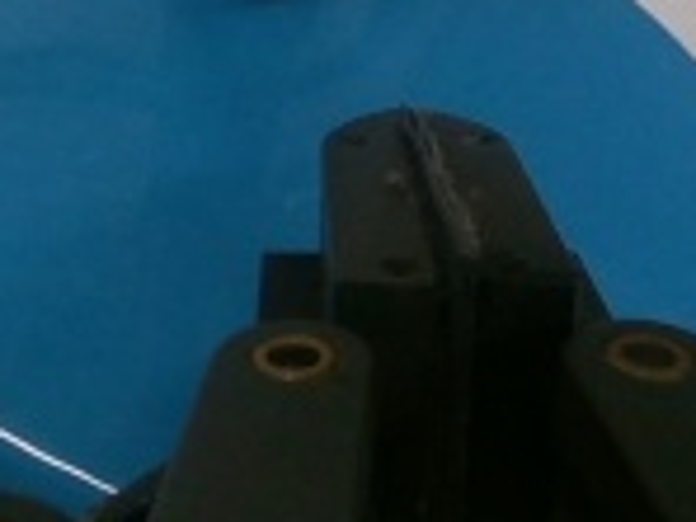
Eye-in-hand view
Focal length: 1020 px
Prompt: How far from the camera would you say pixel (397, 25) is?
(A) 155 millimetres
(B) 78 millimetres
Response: (A)

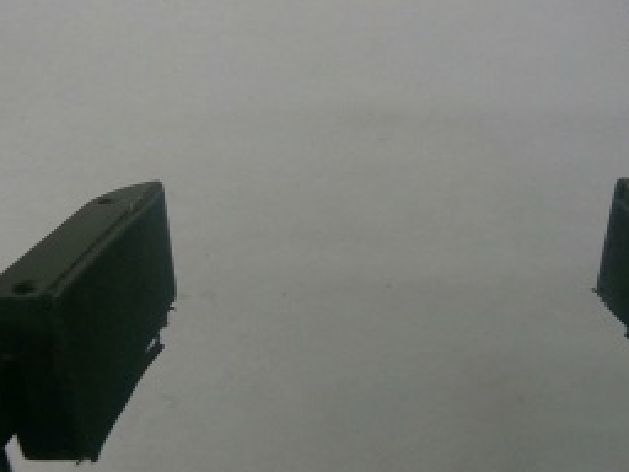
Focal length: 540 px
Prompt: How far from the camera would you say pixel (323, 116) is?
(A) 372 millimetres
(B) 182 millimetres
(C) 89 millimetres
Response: (B)

